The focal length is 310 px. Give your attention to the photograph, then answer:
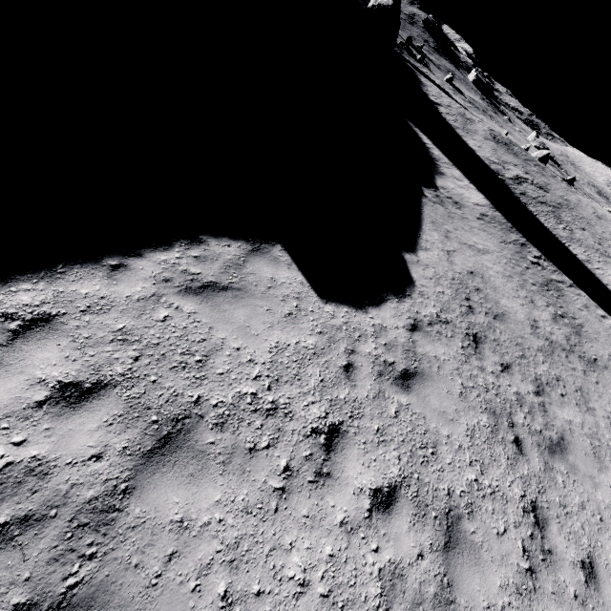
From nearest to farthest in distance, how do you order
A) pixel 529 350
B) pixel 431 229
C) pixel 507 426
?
1. pixel 507 426
2. pixel 529 350
3. pixel 431 229

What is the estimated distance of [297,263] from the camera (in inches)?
268

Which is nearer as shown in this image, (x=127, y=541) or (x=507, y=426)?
(x=127, y=541)

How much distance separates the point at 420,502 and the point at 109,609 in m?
3.86

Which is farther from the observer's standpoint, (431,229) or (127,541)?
(431,229)

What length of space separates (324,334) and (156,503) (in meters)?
3.57

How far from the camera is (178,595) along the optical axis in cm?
282

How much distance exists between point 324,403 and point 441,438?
240 cm

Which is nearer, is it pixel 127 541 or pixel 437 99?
pixel 127 541

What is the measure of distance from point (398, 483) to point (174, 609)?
311cm

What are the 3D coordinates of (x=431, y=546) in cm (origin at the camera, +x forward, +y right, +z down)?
(414, 171, 327)

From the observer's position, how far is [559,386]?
28.9 feet

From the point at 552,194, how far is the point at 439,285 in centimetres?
2199

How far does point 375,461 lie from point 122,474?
10.9 feet

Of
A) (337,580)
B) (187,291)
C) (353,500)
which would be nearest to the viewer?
(337,580)

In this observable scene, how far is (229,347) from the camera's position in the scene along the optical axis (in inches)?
185

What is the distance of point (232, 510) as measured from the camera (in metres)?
3.40

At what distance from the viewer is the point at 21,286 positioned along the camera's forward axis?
3.90 metres

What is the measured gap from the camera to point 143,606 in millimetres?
2684

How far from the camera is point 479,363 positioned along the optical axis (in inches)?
303

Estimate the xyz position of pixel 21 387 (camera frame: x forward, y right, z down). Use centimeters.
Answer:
(326, -303, 87)

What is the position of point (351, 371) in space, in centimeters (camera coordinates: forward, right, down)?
(550, 83, 119)

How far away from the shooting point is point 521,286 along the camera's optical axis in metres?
12.5
